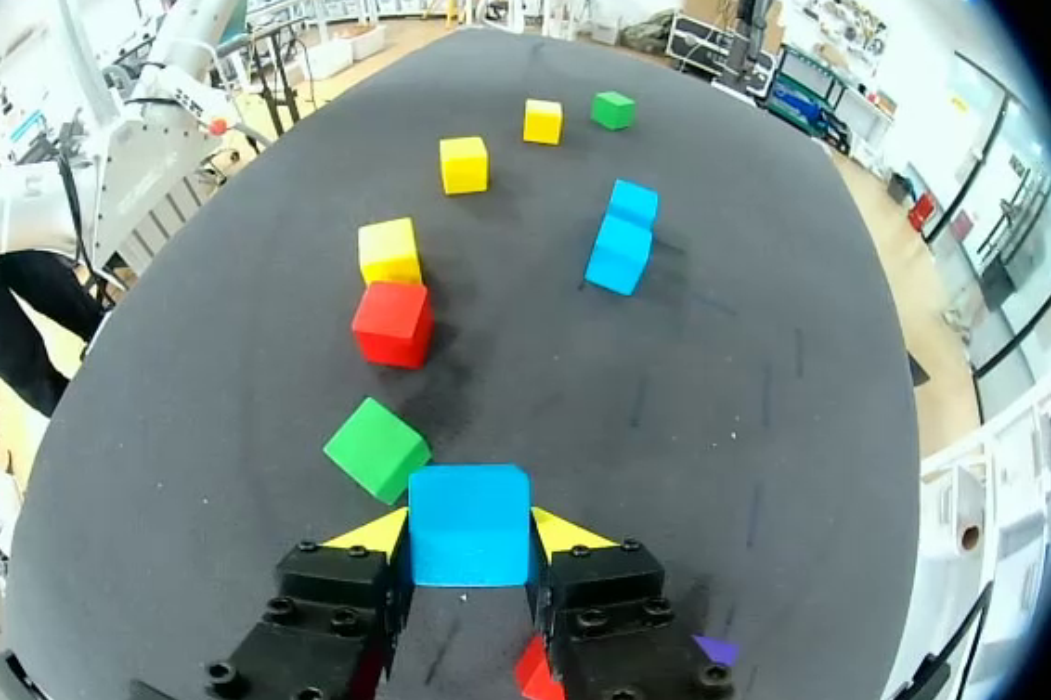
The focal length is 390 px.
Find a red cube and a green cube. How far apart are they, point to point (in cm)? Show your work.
Red cube: pixel (539, 673), depth ≈ 10.6 cm
Green cube: pixel (376, 450), depth ≈ 14.3 cm
Gap in the image plane ≈ 9.6 cm
Depth gap = 14.3 - 10.6 = 3.7 cm
Total distance = sqrt(gap in the image plane^2 + depth gap^2) = sqrt(9.6^2 + 3.7^2) = 10.3 cm
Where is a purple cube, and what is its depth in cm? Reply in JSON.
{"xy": [719, 647], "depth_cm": 10.4}
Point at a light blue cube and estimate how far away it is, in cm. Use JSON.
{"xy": [468, 524], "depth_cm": 8.5}
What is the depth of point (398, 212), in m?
0.25
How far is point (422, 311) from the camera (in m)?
0.17
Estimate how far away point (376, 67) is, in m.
2.02
